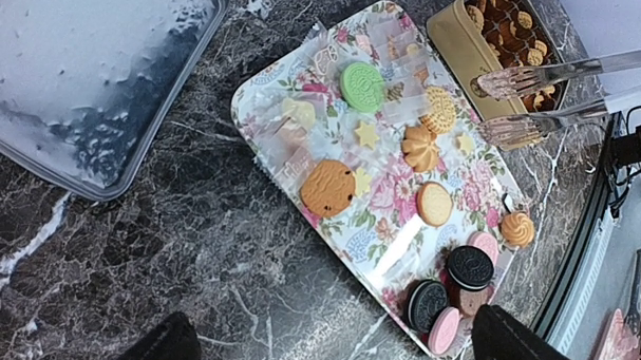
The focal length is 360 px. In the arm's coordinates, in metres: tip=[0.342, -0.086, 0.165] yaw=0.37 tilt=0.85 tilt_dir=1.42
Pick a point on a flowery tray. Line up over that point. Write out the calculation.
Flowery tray: at (381, 239)
Spot straight below the gripper: (223, 283)
Offset right in the image: about 0.125 m
Offset up in the image: about 0.031 m
Image right, in the arm's axes = (cos(yaw), sin(yaw)) = (cos(0.37), sin(0.37)) = (0.932, 0.362)
Image up, in the arm's axes = (-sin(yaw), cos(yaw)) = (-0.362, 0.932)
Move = offset right * image right + offset up * image up = 0.125 * (0.932, 0.362) + 0.031 * (-0.362, 0.932) = (0.105, 0.074) m
Goal = tip + move = (0.342, -0.086) + (0.105, 0.074) = (0.447, -0.012) m
Distance to move = sqrt(0.105^2 + 0.074^2) = 0.128 m
Lined up before the move (within 0.02 m)? 0.128 >= 0.02, so no
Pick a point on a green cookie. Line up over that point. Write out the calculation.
Green cookie: at (362, 86)
Spot straight below the gripper: (223, 283)
Offset right in the image: about 0.105 m
Offset up in the image: about 0.154 m
Image right, in the arm's axes = (cos(yaw), sin(yaw)) = (cos(0.37), sin(0.37)) = (0.932, 0.362)
Image up, in the arm's axes = (-sin(yaw), cos(yaw)) = (-0.362, 0.932)
Move = offset right * image right + offset up * image up = 0.105 * (0.932, 0.362) + 0.154 * (-0.362, 0.932) = (0.042, 0.182) m
Goal = tip + move = (0.342, -0.086) + (0.042, 0.182) = (0.384, 0.096) m
Distance to move = sqrt(0.042^2 + 0.182^2) = 0.187 m
Lined up before the move (within 0.02 m)? 0.187 >= 0.02, so no
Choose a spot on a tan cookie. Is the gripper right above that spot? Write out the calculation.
Tan cookie: at (327, 191)
Spot straight below the gripper: (223, 283)
Offset right in the image: about 0.072 m
Offset up in the image: about 0.065 m
Image right, in the arm's axes = (cos(yaw), sin(yaw)) = (cos(0.37), sin(0.37)) = (0.932, 0.362)
Image up, in the arm's axes = (-sin(yaw), cos(yaw)) = (-0.362, 0.932)
Move = offset right * image right + offset up * image up = 0.072 * (0.932, 0.362) + 0.065 * (-0.362, 0.932) = (0.044, 0.087) m
Goal = tip + move = (0.342, -0.086) + (0.044, 0.087) = (0.386, 0.001) m
Distance to move = sqrt(0.044^2 + 0.087^2) = 0.097 m
Lined up (within 0.02 m)? 0.097 >= 0.02, so no
